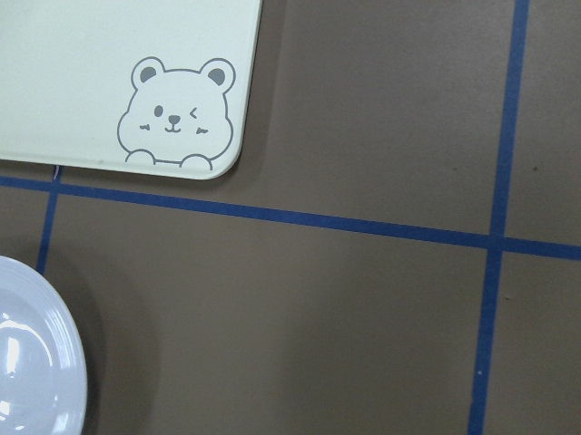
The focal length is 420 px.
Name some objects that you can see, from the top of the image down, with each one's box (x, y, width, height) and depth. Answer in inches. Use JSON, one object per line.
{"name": "white cutting board", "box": [0, 0, 261, 179], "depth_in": 15.4}
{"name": "white bowl", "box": [0, 256, 87, 179], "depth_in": 14.6}

